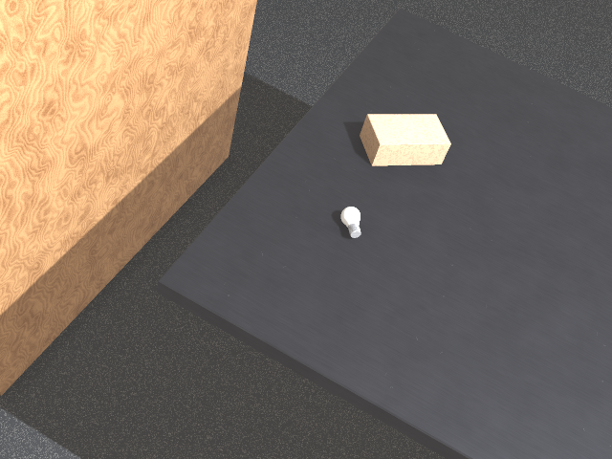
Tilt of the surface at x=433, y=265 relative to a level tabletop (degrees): 0
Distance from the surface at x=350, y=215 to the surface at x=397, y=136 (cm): 19.0
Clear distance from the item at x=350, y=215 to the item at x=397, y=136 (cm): 12.7
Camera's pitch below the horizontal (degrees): 48
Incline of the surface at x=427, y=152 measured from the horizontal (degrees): 90
